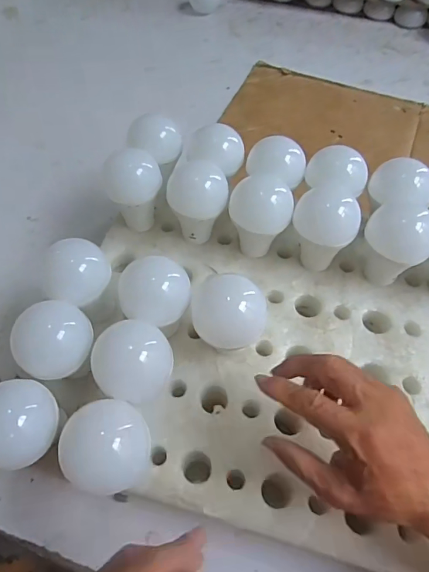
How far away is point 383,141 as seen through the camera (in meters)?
0.727

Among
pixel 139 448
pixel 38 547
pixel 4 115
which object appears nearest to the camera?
pixel 139 448

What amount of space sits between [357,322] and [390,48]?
686 mm

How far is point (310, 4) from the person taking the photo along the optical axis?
963mm

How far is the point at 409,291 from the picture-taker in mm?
489

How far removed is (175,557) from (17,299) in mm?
393

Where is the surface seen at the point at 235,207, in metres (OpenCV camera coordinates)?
(0.022, -0.081, 0.455)

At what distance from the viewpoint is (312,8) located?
0.962 meters

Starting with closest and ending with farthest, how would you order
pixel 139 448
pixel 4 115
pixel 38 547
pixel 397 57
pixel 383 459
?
pixel 383 459
pixel 139 448
pixel 38 547
pixel 4 115
pixel 397 57

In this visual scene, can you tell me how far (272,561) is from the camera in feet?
1.391

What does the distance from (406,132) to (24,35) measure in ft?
2.516

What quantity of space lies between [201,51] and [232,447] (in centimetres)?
80.1

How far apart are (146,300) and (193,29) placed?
0.770 metres

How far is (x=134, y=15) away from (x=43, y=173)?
1.581 feet

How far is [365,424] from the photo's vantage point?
0.963 ft

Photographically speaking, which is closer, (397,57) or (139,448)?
(139,448)

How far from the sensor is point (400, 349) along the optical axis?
45.7 centimetres

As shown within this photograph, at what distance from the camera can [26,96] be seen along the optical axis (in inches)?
31.36

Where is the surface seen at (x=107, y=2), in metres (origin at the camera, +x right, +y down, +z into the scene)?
(-0.238, -0.632, 0.956)

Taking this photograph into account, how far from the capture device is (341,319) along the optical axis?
478 millimetres

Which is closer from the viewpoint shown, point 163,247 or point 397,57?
point 163,247

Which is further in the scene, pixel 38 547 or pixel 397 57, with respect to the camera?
pixel 397 57

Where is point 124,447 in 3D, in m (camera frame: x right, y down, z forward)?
(-0.066, 0.117, 0.333)
